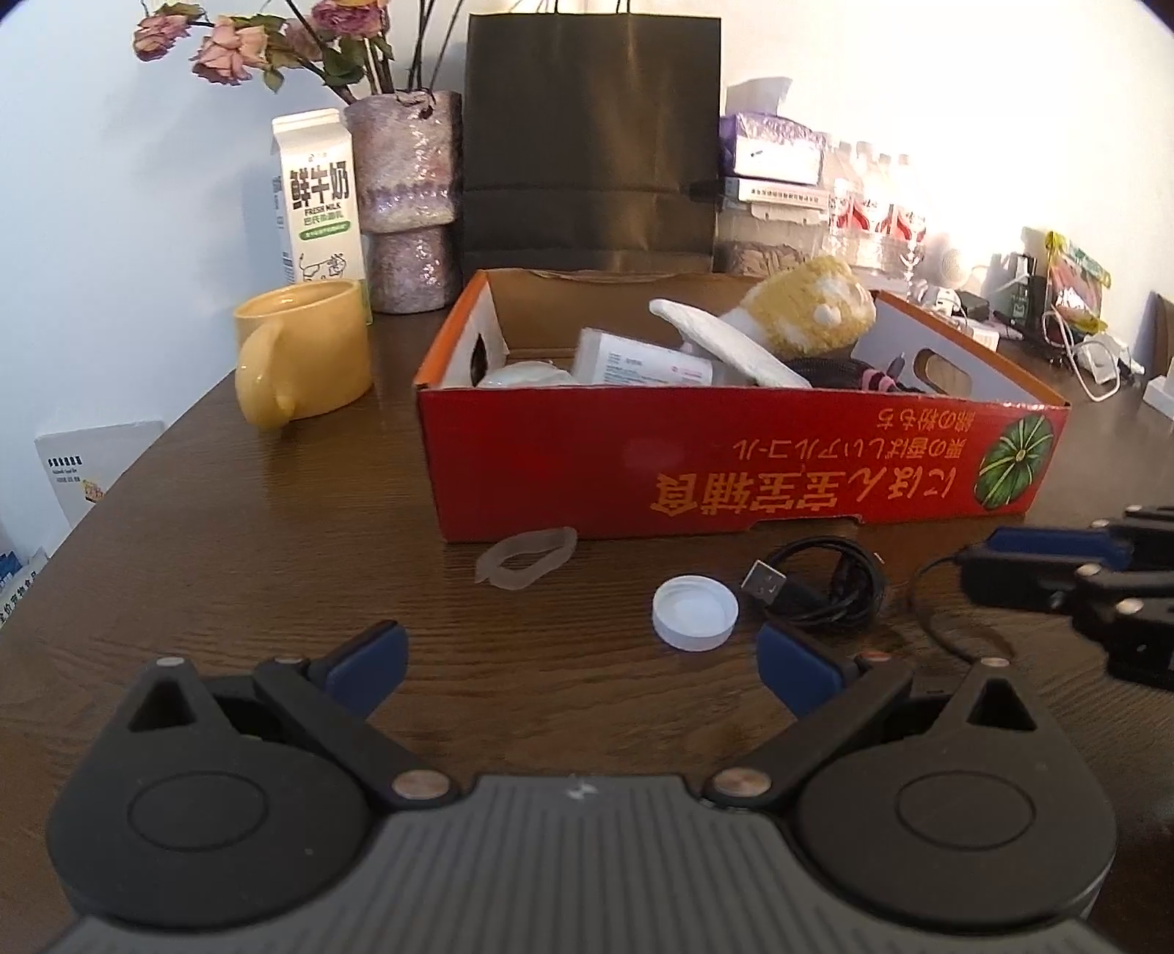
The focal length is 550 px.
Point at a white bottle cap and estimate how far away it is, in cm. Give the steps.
Pixel: (694, 613)
Opposite edges: (651, 605), (735, 622)
Span in pixels = √((735 − 651)² + (622 − 605)²) = 86 px
Physical span ≈ 3.0 cm
Distance from the camera = focal length × physical span ÷ span in pixels = 550 × 3.0 ÷ 86 = 19.2 cm
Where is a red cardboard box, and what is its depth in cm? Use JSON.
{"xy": [734, 470], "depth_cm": 21.1}
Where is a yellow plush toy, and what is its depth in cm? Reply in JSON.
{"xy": [815, 309], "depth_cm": 26.2}
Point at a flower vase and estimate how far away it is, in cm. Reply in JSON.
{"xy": [412, 205], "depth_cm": 47.1}
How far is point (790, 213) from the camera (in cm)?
47.4
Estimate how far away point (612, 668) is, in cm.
17.4
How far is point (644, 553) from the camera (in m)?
0.222
